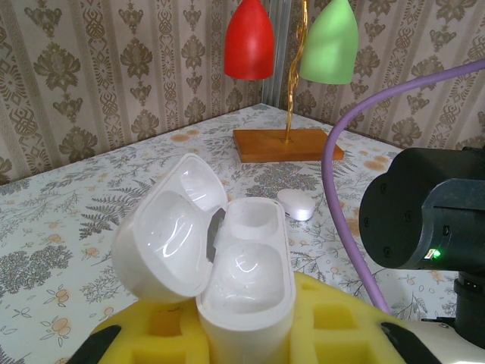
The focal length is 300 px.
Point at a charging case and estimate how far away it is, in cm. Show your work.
Position in the image: (186, 244)
Endpoints: (144, 197), (292, 319)
Apparent size = sqrt((292 - 144)^2 + (319 - 197)^2) = 192 px
True size ≈ 3.9 cm
Depth = focal length * true size / apparent size = 300 * 3.9 / 192 = 6.1 cm
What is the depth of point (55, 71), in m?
0.471
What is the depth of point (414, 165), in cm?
15.9
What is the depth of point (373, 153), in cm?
64.3
